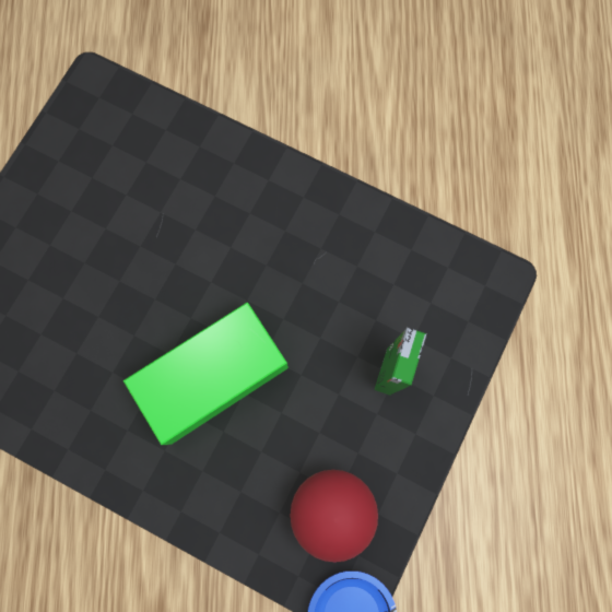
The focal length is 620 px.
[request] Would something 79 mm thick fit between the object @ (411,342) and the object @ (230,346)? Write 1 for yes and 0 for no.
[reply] 0
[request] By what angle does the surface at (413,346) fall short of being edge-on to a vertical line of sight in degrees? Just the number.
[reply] 90
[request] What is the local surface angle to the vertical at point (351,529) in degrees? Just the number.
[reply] 67
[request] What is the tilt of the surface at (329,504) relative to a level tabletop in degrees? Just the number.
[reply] 21
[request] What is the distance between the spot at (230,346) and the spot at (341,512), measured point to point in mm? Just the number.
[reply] 111
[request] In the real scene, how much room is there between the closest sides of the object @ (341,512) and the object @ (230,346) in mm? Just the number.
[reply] 61
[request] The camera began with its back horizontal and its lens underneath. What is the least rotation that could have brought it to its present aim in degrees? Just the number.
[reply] 12
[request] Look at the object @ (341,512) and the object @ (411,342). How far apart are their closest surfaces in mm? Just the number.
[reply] 52
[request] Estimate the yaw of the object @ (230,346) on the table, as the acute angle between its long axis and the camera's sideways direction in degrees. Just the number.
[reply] 33
